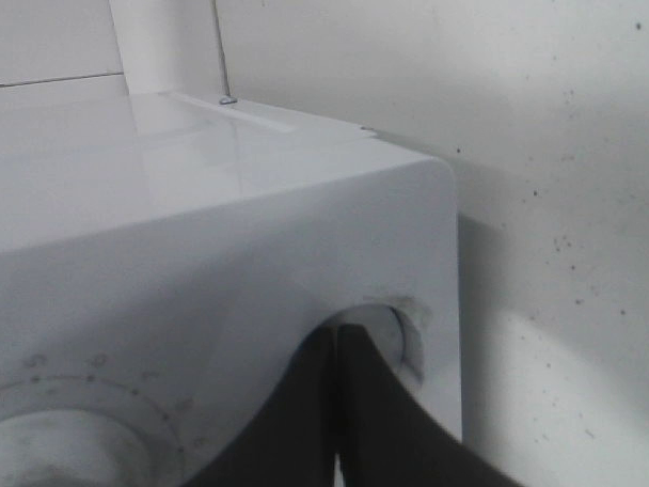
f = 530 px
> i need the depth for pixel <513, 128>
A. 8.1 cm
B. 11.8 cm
B.
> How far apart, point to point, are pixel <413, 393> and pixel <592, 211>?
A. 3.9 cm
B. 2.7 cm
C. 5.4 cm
C.
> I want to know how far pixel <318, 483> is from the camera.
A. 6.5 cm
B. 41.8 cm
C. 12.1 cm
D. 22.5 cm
A.
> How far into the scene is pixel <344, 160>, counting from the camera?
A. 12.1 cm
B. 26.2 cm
A.
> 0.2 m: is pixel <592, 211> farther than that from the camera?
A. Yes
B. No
B.
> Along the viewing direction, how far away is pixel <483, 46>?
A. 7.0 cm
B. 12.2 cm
B.
